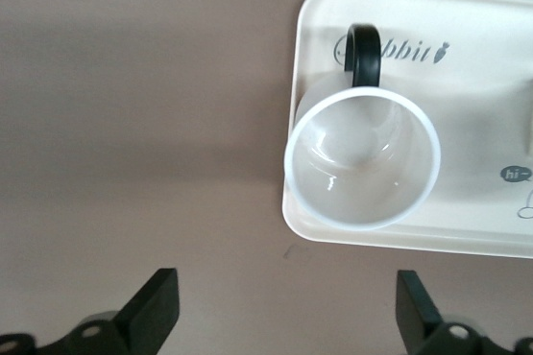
[request] If something struck the cup on its left as seen in the photo, would the cup move toward the middle or the edge of the frame?
[reply] the edge
[request] If the left and right halves of the photo were swapped, would the black loop handle end up in the left half?
[reply] yes
[request] The black loop handle would end up on which side, right or left, if the picture were turned through 360°?
[reply] right
[request] If you index the photo as a matrix with rows counted from the top, does the cup sit in an earlier row than the black loop handle?
[reply] no
[request] Scanning the photo bottom row first and moving up, which gets encountered later, the cup or the black loop handle?
[reply] the black loop handle
[request] Is the gripper's right side, from the camera's view, the side facing the cup?
[reply] yes
